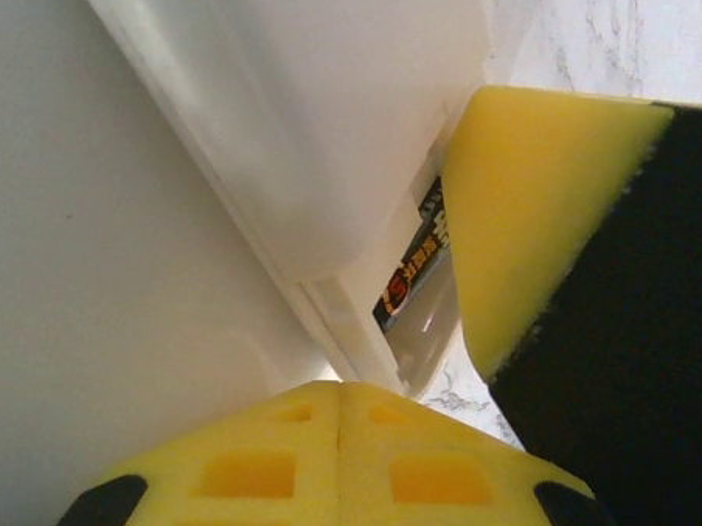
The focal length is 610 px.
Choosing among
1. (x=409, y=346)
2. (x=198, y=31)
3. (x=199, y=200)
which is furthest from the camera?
(x=409, y=346)

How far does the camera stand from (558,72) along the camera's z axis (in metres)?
0.171

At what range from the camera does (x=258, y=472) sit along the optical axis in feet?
0.238

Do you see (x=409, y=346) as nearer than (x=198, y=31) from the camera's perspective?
No

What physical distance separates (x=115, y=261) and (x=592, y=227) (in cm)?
5.1

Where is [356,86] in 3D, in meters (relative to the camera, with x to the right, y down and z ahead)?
(0.001, -0.019, 0.065)

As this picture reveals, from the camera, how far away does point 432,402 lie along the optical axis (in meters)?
0.140

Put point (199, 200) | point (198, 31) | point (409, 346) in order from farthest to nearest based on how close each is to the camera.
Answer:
1. point (409, 346)
2. point (199, 200)
3. point (198, 31)

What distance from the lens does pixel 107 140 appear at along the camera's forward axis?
0.062 meters

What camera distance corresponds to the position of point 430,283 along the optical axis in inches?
3.90

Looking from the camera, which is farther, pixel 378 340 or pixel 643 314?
pixel 378 340

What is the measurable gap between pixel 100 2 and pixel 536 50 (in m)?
0.128

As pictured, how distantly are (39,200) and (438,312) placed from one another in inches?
2.57

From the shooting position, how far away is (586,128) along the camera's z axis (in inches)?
2.55

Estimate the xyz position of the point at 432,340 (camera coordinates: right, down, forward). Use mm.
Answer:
(14, 13, 103)

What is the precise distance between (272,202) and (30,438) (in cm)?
3.5

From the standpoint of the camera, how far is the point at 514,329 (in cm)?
7.3

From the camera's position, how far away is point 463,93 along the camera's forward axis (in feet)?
0.288

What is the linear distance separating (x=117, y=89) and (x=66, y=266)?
0.019 meters

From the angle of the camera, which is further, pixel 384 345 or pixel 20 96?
pixel 384 345

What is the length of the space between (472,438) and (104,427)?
0.140 feet

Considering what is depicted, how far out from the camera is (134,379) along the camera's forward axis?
0.232ft

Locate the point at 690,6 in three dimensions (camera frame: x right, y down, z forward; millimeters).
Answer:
(189, -143, 332)
